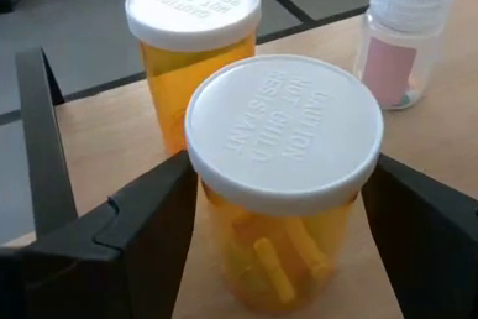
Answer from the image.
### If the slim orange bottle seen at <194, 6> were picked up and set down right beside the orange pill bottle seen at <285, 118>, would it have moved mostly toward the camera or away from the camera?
toward the camera

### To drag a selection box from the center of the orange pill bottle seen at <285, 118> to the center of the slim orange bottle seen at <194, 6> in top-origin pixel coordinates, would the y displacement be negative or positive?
negative

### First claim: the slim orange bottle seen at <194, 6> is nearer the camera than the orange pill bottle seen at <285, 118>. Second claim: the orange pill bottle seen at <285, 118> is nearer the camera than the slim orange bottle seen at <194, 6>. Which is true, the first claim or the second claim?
the second claim

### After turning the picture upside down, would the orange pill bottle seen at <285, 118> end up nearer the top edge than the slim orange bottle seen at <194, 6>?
yes

